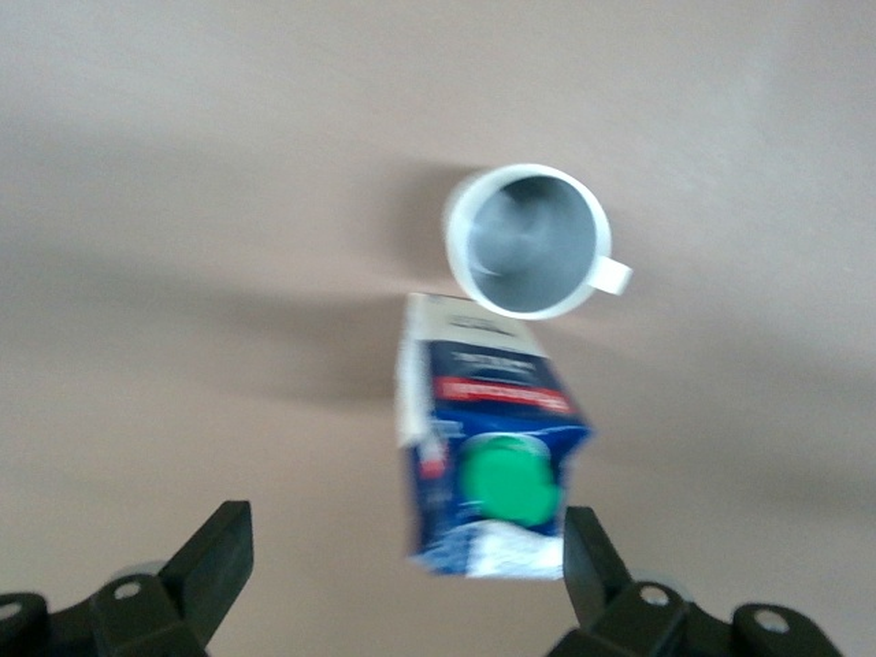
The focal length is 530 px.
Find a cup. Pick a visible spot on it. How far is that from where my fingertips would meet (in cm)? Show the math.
Where the fingertips would meet: at (409, 534), depth ≈ 16.4 cm
Cup: at (527, 233), depth ≈ 37.4 cm
Forward = object depth - fingertip depth = 37.4 - 16.4 = 21.0 cm
Right of the fingertips ≈ 7.0 cm
Down from the fingertips ≈ -13.3 cm
Straight-line distance = √(forward² + right² + down²) = √(21.0² + 7.0² + (-13.3)²) = 25.8 cm
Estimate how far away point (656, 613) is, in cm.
9.9
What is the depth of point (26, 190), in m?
0.347
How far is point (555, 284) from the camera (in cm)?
32.2
